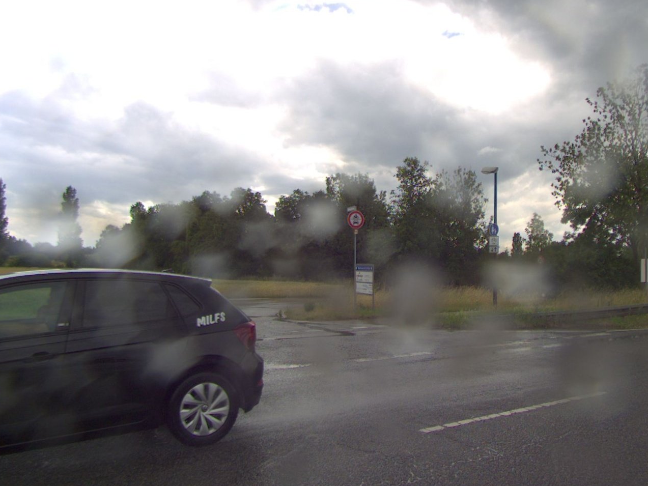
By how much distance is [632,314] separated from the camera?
14.3 meters

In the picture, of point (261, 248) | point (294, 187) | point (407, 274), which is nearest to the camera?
point (407, 274)

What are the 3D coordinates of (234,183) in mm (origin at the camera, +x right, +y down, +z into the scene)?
(-11281, -7230, 64286)

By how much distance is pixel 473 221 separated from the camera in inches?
1640

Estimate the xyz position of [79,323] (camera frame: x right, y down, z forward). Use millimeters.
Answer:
(-1822, 578, 3773)

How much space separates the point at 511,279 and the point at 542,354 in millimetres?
36691

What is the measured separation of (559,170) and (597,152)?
2.89 m

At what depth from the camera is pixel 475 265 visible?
1647 inches

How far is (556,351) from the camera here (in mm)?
8270

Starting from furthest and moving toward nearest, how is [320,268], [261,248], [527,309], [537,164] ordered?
[261,248] → [320,268] → [537,164] → [527,309]

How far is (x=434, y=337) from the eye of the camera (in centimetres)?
1024

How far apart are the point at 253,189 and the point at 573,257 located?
1520 inches

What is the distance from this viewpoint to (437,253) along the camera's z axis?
136 ft

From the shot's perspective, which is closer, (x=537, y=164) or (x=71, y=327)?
(x=71, y=327)

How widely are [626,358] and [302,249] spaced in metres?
47.0

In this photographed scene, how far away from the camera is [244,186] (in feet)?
211

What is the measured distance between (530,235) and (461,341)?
124 feet

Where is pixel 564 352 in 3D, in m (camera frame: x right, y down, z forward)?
(3.83, 1.67, 7.86)

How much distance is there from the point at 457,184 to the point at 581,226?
1393cm

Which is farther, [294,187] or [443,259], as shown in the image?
[294,187]

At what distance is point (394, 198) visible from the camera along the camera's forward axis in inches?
1617

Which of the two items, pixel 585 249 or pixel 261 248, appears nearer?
pixel 585 249

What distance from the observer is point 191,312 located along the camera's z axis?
14.9ft
